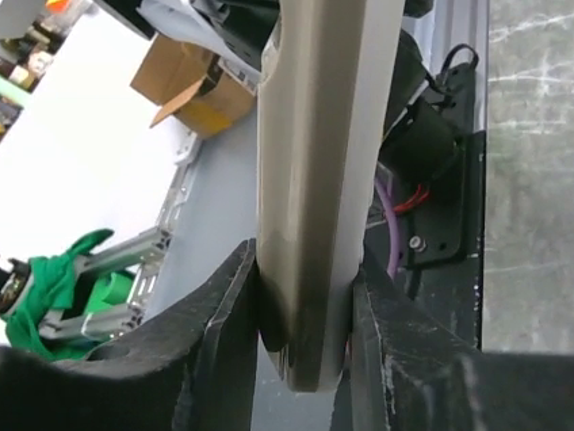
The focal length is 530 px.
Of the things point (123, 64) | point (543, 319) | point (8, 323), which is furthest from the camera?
point (123, 64)

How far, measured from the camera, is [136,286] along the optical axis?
0.82m

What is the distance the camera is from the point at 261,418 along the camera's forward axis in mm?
464

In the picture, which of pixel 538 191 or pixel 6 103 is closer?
pixel 538 191

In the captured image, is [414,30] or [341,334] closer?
[341,334]

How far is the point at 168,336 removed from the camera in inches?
3.33

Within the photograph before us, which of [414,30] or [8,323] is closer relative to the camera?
[414,30]

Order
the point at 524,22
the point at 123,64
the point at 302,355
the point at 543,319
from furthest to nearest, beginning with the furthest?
the point at 123,64 > the point at 524,22 > the point at 543,319 > the point at 302,355

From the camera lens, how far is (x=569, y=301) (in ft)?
1.03

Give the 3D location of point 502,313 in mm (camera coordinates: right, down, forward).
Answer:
(141, 64, 342)

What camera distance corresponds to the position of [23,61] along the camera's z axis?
2441 millimetres

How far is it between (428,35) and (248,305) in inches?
20.36

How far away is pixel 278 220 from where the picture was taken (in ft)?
0.36

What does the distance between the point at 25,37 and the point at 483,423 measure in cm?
285.8

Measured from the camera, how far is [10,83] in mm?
2307

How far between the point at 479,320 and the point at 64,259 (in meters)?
0.79

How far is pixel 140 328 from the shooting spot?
90mm

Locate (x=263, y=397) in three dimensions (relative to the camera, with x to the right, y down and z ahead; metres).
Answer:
(-0.020, 0.158, 0.475)

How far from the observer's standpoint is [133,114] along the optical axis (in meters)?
2.00

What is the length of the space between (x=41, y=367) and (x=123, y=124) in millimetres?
2067

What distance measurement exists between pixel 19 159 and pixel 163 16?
182.5 centimetres

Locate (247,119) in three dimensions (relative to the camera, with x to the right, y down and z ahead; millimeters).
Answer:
(-59, -144, 800)

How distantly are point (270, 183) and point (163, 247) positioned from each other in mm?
701
